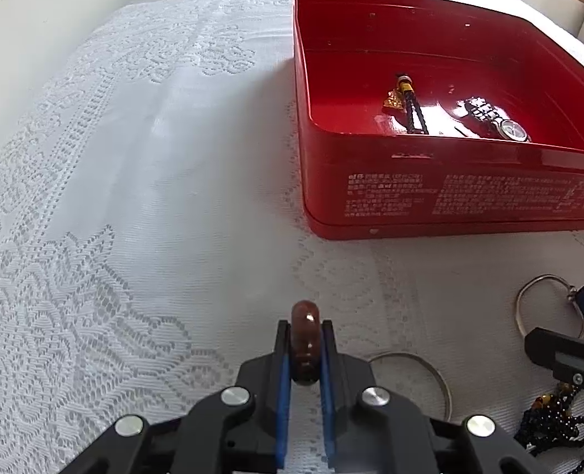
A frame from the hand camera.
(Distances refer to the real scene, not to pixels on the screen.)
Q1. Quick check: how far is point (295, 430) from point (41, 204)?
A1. roughly 23.5 cm

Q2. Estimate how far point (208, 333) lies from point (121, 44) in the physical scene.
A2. roughly 43.3 cm

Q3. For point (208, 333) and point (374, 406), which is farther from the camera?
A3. point (208, 333)

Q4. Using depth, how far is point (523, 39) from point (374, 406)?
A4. roughly 37.4 cm

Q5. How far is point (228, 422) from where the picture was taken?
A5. roughly 7.1 cm

